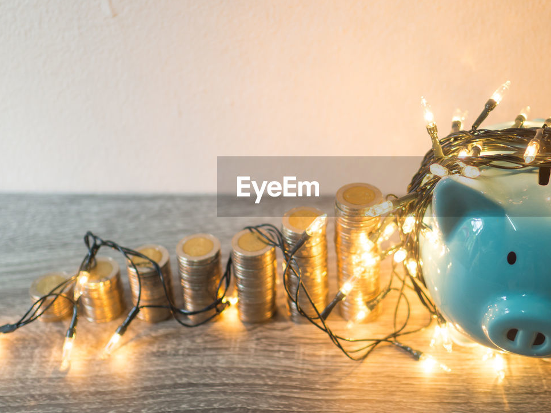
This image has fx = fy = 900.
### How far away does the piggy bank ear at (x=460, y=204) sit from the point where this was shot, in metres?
0.443 m.

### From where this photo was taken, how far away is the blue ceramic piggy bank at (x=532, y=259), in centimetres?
43.7 cm.

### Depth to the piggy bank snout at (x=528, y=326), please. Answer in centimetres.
44.3 cm.

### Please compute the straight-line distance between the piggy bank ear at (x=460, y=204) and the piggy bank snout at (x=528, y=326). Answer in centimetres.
6.9 cm.

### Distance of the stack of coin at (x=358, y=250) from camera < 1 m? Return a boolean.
True

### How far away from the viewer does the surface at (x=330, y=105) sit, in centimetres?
65.9 cm.

